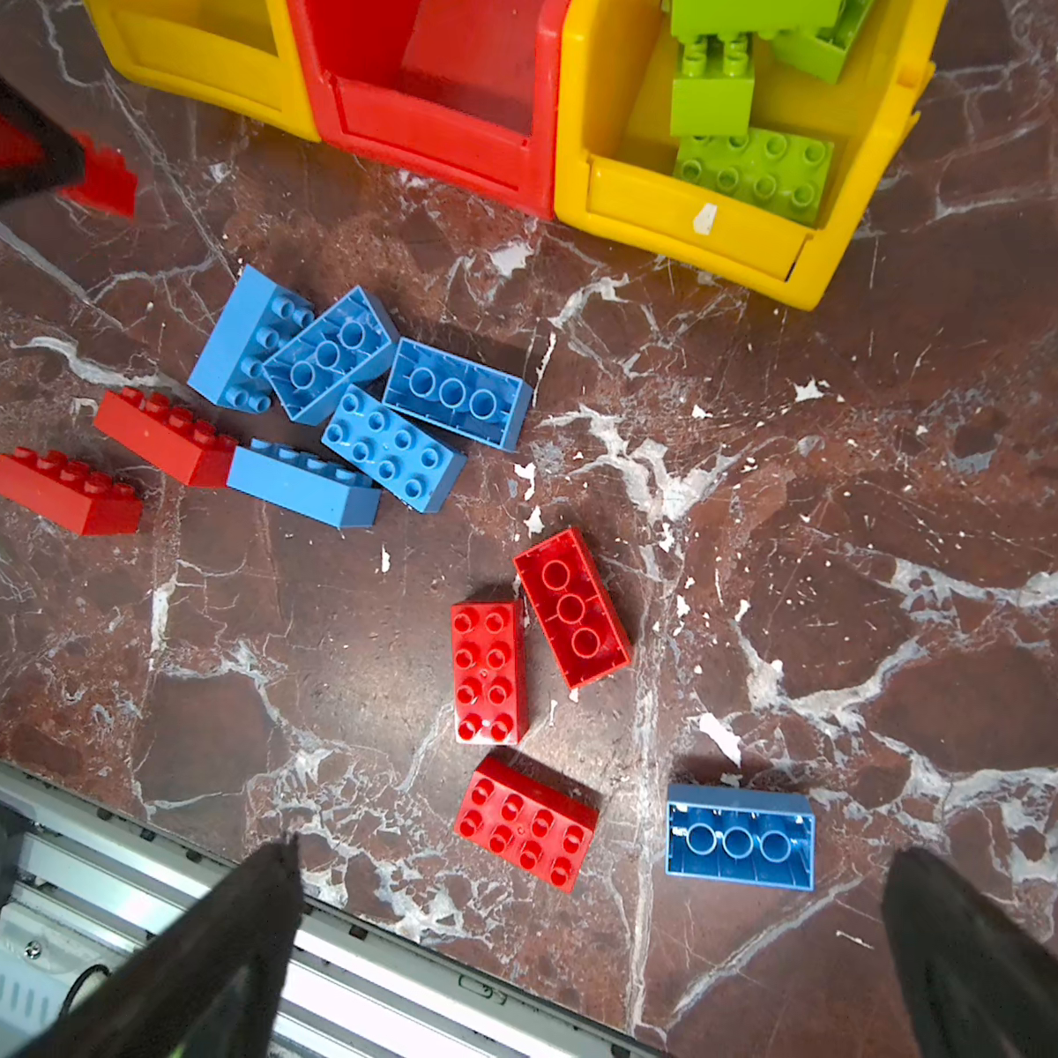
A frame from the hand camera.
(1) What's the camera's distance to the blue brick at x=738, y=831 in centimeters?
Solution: Approx. 27.6 cm
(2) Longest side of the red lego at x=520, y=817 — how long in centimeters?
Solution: Approx. 6.2 cm
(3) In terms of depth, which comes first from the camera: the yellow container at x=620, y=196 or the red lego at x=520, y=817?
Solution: The yellow container
